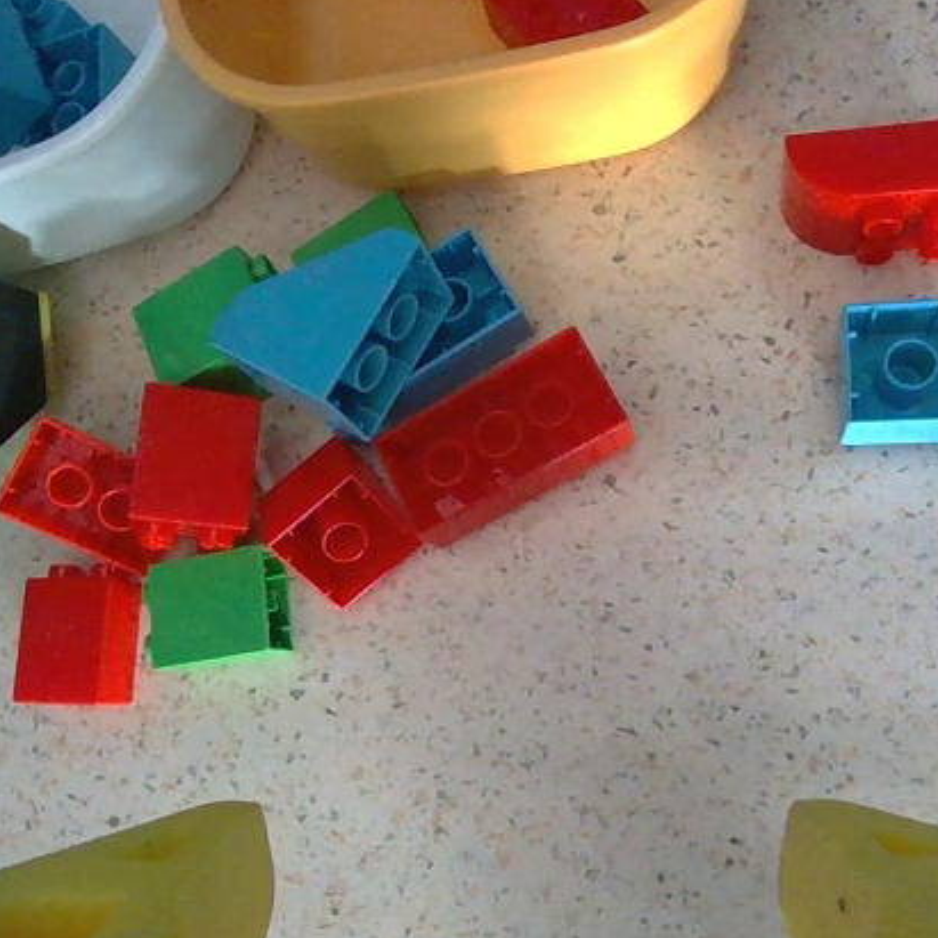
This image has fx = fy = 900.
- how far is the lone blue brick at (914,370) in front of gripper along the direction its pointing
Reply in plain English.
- Looking down the gripper's axis, the fingertips are behind the lone blue brick at (914,370) by 153 mm.
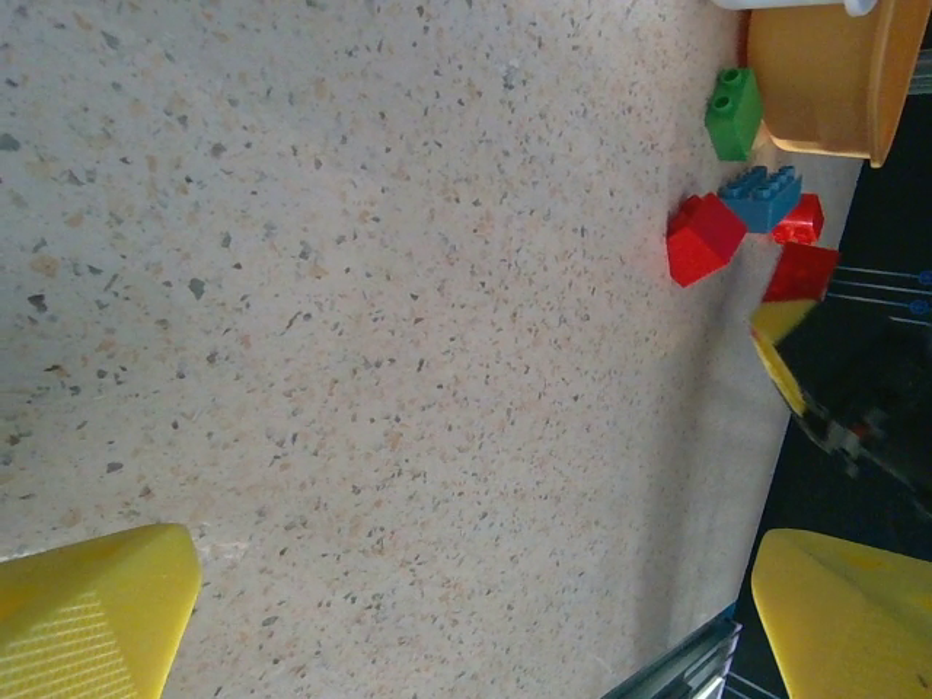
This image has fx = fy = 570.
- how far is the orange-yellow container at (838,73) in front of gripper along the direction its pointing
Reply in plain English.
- Looking down the gripper's axis, the fingertips are behind the orange-yellow container at (838,73) by 248 mm.
